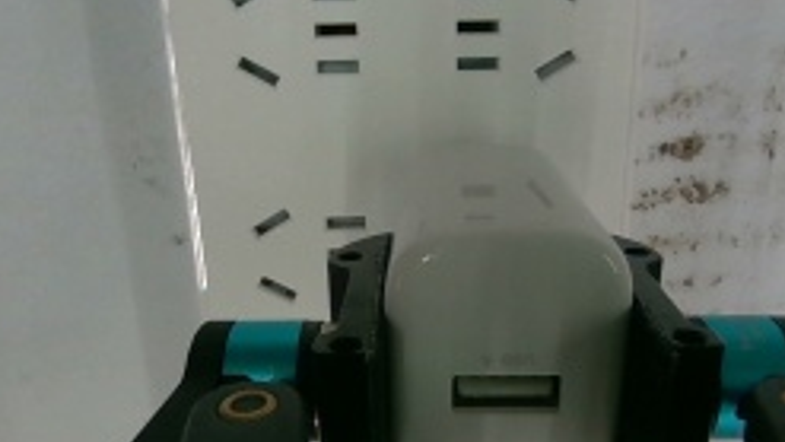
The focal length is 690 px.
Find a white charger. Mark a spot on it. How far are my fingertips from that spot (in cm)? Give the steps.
Where the fingertips would meet: at (470, 290), depth ≈ 11.2 cm
White charger: at (506, 294), depth ≈ 8.4 cm
Ahead = object depth - fingertip depth = 8.4 - 11.2 = -2.8 cm
Right of the fingertips ≈ 0.2 cm
Down from the fingertips ≈ -0.1 cm
Distance = √(ahead² + right² + down²) = √((-2.8)² + 0.2² + (-0.1)²) = 2.8 cm
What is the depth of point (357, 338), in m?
0.08
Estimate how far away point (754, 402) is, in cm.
7.1
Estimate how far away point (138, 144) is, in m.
0.16
